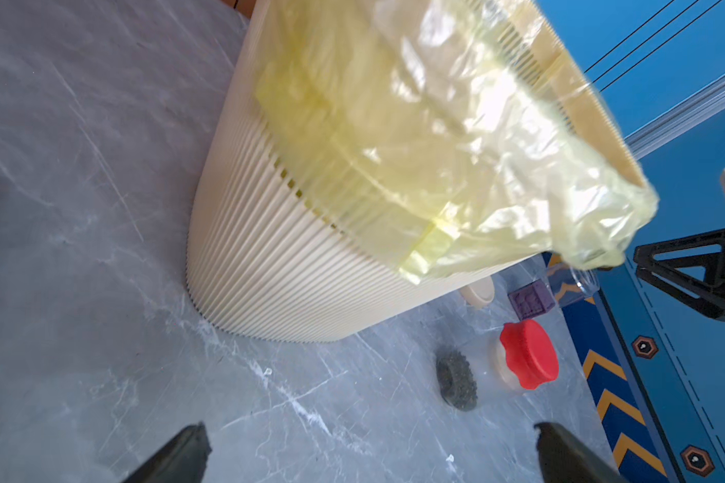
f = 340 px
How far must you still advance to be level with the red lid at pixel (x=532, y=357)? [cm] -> 21.0 centimetres
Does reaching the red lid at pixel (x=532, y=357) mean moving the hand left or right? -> right
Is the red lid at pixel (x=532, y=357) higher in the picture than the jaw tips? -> yes
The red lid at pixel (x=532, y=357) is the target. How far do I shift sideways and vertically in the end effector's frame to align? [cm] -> 16.3 centimetres to the right / 17.0 centimetres down
